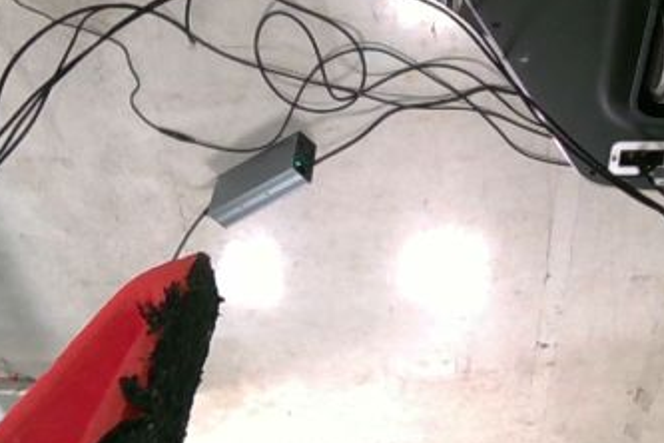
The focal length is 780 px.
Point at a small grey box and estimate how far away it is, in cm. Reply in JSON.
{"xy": [262, 184], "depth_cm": 138.1}
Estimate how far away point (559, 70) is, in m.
0.959
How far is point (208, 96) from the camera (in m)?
1.396
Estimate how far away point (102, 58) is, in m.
1.343
